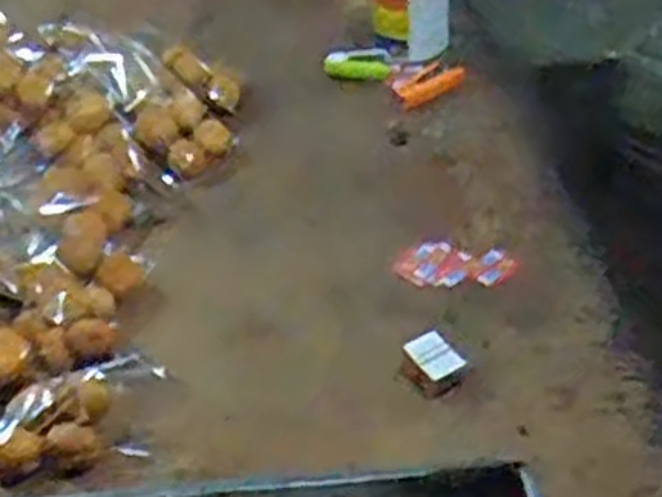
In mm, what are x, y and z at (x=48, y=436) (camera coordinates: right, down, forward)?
(-256, 170, 891)

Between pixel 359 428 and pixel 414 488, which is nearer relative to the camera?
pixel 414 488

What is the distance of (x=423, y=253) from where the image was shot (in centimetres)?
110.1

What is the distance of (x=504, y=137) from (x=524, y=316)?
322 millimetres

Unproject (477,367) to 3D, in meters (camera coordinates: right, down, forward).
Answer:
(0.140, 0.114, 0.949)

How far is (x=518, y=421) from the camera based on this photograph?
2.950ft

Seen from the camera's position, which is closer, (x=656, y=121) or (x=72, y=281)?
(x=72, y=281)

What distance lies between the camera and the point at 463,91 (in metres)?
1.303

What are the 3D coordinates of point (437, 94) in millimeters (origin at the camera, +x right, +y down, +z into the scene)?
(135, -192, 1297)

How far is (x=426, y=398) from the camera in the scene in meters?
0.932

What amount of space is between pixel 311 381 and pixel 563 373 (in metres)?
0.242

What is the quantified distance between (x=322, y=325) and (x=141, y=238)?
0.259 metres

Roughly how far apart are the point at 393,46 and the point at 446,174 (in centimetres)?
21.7

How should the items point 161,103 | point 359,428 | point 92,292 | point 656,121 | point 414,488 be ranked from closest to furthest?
point 414,488 → point 359,428 → point 92,292 → point 161,103 → point 656,121

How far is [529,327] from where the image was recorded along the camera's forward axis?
3.352ft

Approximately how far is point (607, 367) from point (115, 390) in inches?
18.52

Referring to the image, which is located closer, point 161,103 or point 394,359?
point 394,359

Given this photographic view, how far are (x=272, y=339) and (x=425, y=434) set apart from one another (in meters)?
0.202

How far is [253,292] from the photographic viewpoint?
3.467ft

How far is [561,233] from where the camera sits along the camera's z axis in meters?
1.127

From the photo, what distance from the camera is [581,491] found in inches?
33.05

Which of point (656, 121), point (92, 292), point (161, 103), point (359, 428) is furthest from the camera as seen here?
point (656, 121)

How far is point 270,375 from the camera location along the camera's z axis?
3.233 ft
